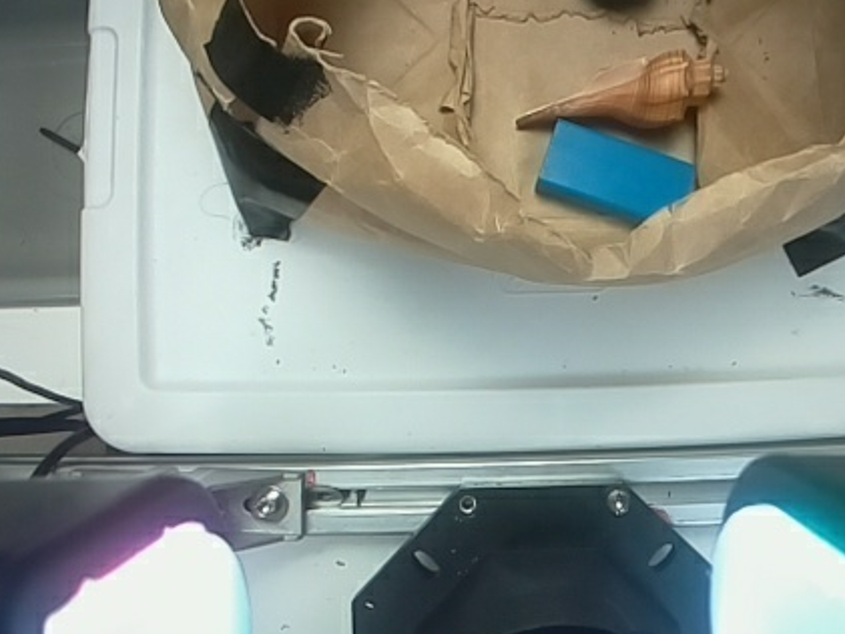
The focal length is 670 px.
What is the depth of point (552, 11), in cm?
29.1
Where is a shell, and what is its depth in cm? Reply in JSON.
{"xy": [643, 93], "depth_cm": 26.5}
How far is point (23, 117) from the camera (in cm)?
35.1
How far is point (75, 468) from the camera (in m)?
0.291
